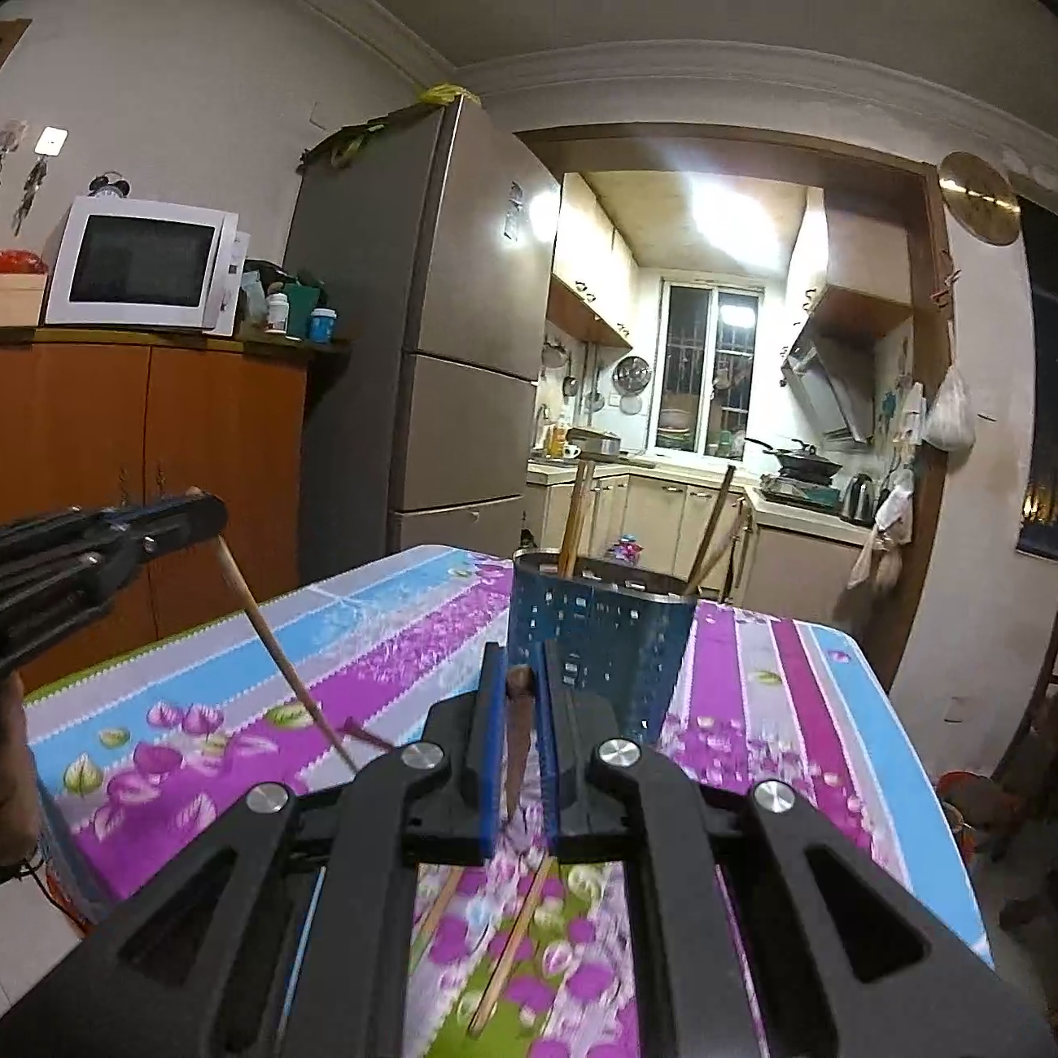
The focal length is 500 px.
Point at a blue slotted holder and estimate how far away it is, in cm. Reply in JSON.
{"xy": [620, 622], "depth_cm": 35.5}
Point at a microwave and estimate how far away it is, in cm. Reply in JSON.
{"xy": [136, 262], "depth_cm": 57.1}
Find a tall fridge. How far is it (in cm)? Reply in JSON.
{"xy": [417, 233], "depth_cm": 95.2}
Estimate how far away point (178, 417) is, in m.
0.754
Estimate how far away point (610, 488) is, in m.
2.829
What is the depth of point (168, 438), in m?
0.743
